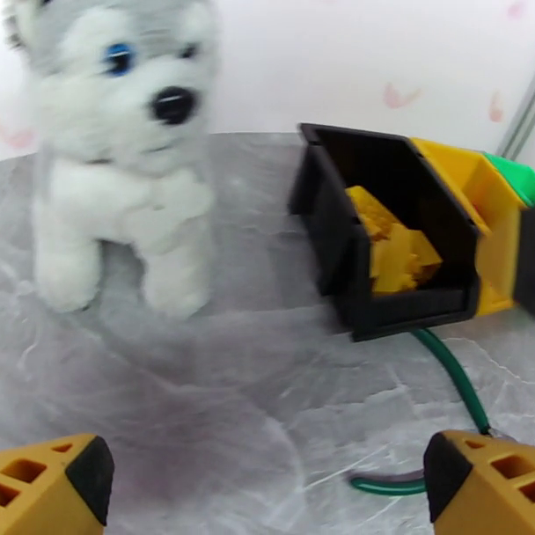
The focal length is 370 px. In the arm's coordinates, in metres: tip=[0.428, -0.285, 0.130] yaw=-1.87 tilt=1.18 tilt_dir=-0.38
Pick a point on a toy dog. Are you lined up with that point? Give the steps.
Toy dog: pixel (122, 71)
Where the gripper would land if it went straight down: (231, 496)
Gap right in the image: about -0.072 m
Gap up in the image: about 0.121 m
Image right, in the arm's axes = (cos(yaw), sin(yaw)) = (cos(-1.87), sin(-1.87)) = (-0.295, -0.956)
Image up, in the arm's axes = (-sin(yaw), cos(yaw)) = (0.956, -0.295)
Move = gap right * image right + gap up * image up = -0.072 * (-0.295, -0.956) + 0.121 * (0.956, -0.295) = (0.137, 0.033) m
Target = tip + move = (0.428, -0.285) + (0.137, 0.033) = (0.565, -0.252) m
Distance to move = sqrt(0.137^2 + 0.033^2) = 0.141 m
Lined up (within 0.02 m)? 0.141 >= 0.02, so no
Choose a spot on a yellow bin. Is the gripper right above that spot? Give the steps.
Yellow bin: pixel (477, 185)
Where the gripper would land if it went straight down: (231, 496)
Gap right in the image: about 0.262 m
Gap up in the image: about 0.298 m
Image right, in the arm's axes = (cos(yaw), sin(yaw)) = (cos(-1.87), sin(-1.87)) = (-0.295, -0.956)
Image up, in the arm's axes = (-sin(yaw), cos(yaw)) = (0.956, -0.295)
Move = gap right * image right + gap up * image up = 0.262 * (-0.295, -0.956) + 0.298 * (0.956, -0.295) = (0.208, -0.338) m
Target = tip + move = (0.428, -0.285) + (0.208, -0.338) = (0.636, -0.623) m
Distance to move = sqrt(0.208^2 + (-0.338)^2) = 0.397 m
Lined up (within 0.02 m)? 0.397 >= 0.02, so no
